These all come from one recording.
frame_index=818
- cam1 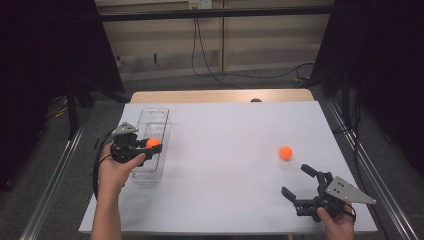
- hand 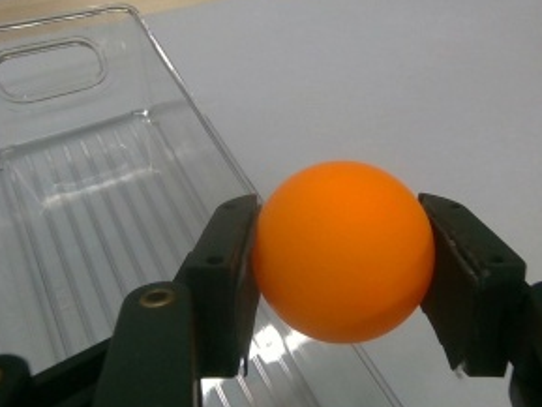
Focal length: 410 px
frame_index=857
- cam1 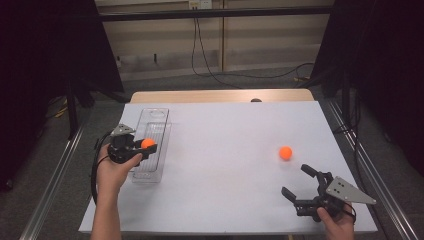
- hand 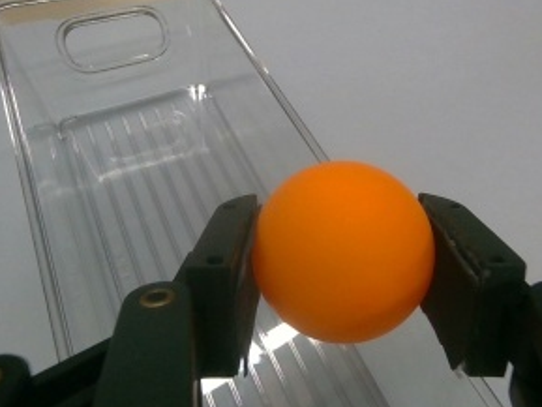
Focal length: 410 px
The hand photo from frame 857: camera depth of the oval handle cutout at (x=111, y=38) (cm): 29.2
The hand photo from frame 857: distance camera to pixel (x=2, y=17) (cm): 19.1
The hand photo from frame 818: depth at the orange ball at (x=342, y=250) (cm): 6.6
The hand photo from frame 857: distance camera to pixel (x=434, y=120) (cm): 26.8
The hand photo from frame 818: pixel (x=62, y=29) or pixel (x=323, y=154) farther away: pixel (x=323, y=154)
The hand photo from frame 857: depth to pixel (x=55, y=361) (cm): 18.2
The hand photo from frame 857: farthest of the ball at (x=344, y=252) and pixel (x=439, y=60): pixel (x=439, y=60)
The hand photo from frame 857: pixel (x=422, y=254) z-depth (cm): 7.0
